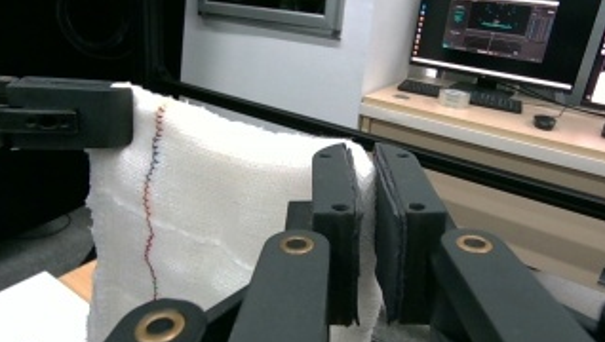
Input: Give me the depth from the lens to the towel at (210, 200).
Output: The camera is 6.1 in from the towel at (210, 200).
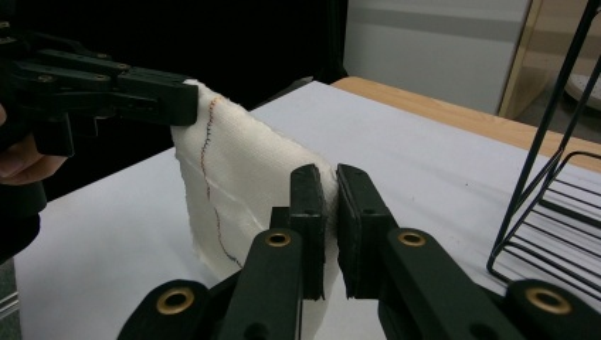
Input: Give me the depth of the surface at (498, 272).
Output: The camera is 9.6 in from the surface at (498, 272).
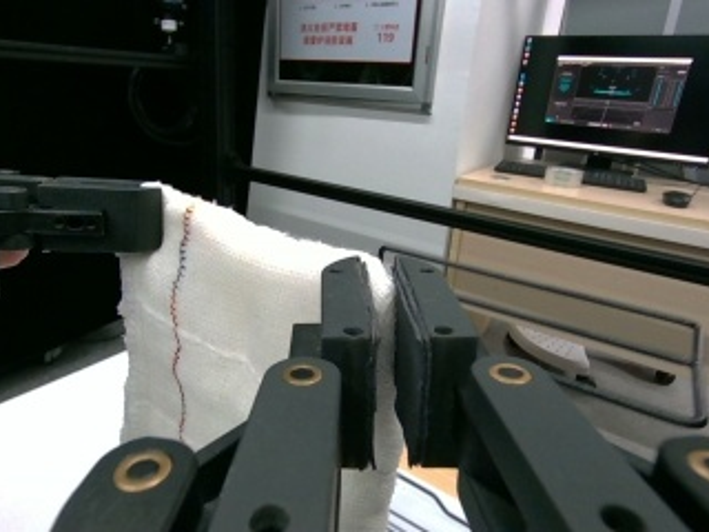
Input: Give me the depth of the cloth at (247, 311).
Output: The camera is 6.3 in from the cloth at (247, 311).
